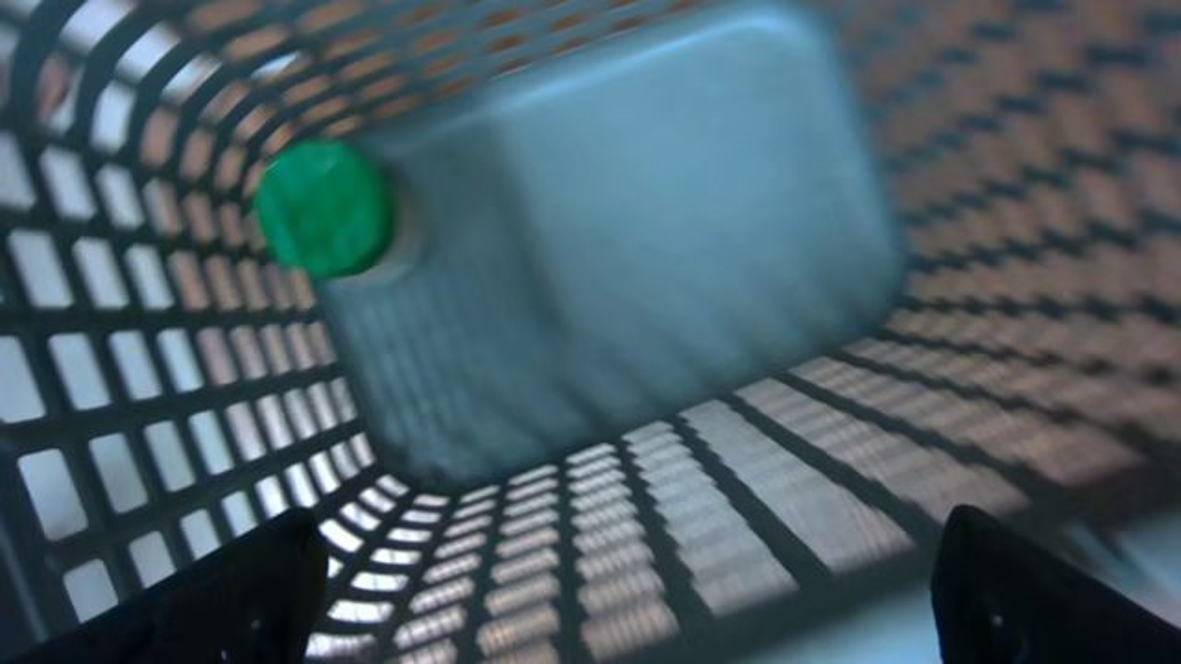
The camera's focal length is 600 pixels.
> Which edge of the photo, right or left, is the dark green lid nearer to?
left
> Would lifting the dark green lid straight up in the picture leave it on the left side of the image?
yes
